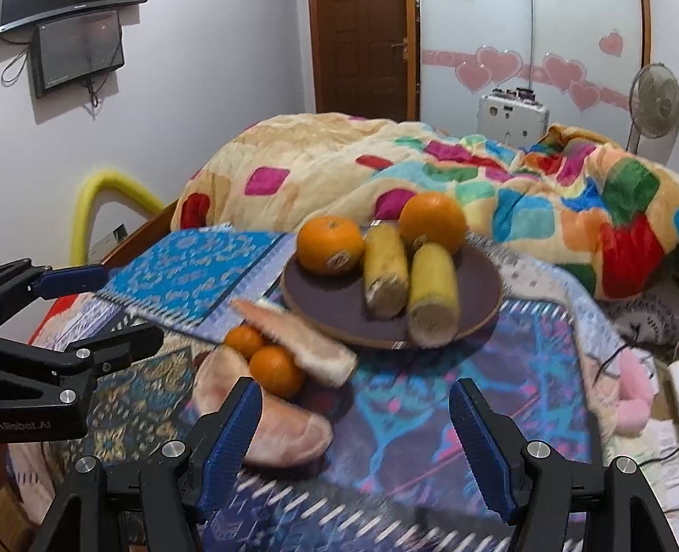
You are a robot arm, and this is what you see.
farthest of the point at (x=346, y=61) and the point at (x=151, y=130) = the point at (x=346, y=61)
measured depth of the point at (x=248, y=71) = 1.82 m
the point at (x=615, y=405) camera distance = 0.30 m
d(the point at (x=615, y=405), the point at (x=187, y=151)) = 1.89 m
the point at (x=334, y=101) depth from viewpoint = 2.57 m
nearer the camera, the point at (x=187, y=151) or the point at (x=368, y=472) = the point at (x=368, y=472)
